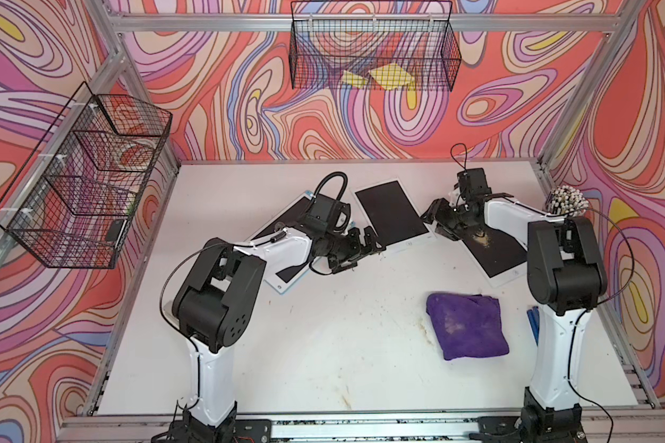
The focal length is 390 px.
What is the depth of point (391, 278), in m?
0.975
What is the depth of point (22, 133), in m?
0.681
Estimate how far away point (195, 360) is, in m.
0.569
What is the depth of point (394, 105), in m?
1.129
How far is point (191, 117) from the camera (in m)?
1.136
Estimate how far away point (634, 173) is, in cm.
88.9
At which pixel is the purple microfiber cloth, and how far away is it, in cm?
(466, 325), 84.9 cm
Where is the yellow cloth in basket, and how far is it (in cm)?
(390, 76), 92.5 cm
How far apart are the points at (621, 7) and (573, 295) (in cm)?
72.9
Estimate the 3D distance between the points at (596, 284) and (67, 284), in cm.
96.8
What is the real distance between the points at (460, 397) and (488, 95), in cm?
78.2
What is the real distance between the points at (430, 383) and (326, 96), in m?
0.771
